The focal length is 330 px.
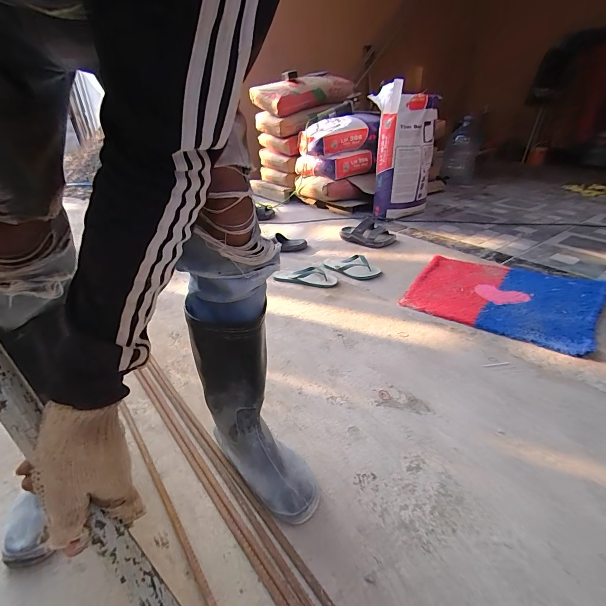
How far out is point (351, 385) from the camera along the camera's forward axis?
0.865 metres

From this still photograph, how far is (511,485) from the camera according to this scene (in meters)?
0.621

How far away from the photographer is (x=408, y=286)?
137.0 centimetres

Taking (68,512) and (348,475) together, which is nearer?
(68,512)

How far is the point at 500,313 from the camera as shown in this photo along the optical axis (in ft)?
3.841

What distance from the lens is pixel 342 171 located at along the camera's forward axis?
2.054 m

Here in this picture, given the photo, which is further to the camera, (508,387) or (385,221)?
(385,221)

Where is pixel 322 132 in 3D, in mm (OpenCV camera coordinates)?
(119, -1055, 2049)

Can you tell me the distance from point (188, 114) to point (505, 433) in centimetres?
83.2

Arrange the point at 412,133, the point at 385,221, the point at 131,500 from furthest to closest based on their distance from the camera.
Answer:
the point at 385,221
the point at 412,133
the point at 131,500

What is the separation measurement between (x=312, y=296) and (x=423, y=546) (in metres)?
0.943

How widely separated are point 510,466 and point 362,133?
6.465ft

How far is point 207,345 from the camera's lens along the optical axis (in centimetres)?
49.8

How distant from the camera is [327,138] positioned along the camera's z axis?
2.043 meters

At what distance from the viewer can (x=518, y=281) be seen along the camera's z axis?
128.9 centimetres

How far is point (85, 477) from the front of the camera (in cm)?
27.6

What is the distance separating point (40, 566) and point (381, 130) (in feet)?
6.987

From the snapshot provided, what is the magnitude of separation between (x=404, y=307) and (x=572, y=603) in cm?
88.6

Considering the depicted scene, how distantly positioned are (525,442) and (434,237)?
4.190 ft

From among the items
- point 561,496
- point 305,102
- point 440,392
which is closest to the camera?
point 561,496

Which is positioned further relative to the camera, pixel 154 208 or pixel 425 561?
pixel 425 561

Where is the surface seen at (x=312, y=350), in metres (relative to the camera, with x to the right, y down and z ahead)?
(0.028, 0.145, 1.013)

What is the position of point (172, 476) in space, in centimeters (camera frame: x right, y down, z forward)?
(-25.1, 33.6, 63.8)
